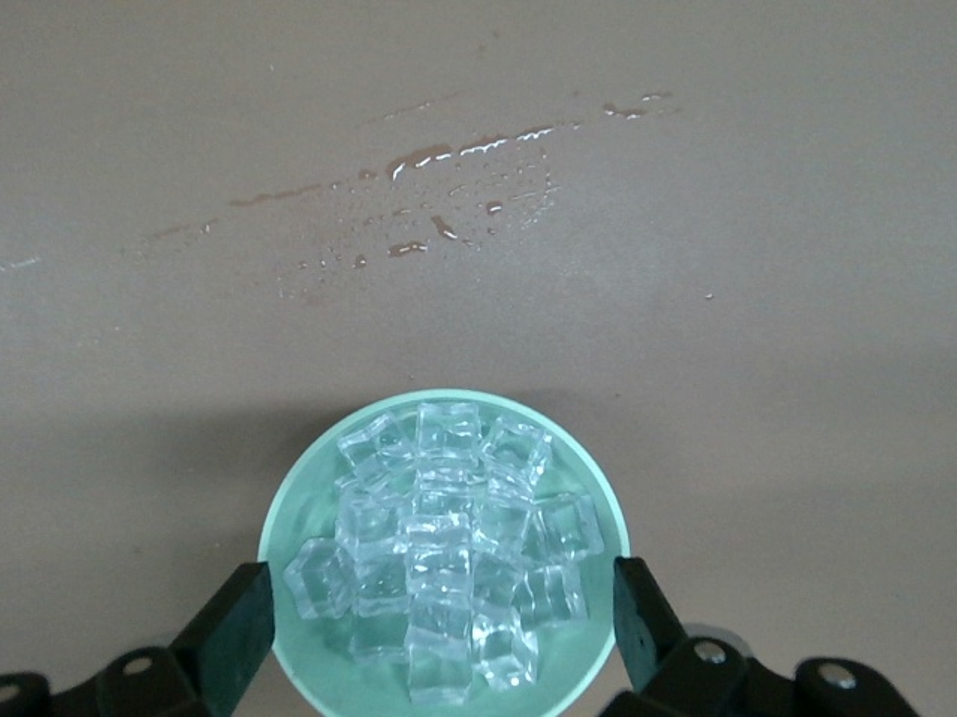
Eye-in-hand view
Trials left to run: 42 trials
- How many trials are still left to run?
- 42 trials
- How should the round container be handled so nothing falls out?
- Grip it firmly on both sides and keep it level while moving it slowly.
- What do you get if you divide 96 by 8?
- Dividing 96 by 8 gives 12.
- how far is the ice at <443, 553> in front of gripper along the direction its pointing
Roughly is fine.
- 5 centimeters
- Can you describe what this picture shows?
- A round mint-green bowl full of clear ice-like cubes sits between two black gripper fingers on a grayish-brown surface with some water droplets on it.
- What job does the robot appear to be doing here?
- Holding or moving a bowl of ice cubes
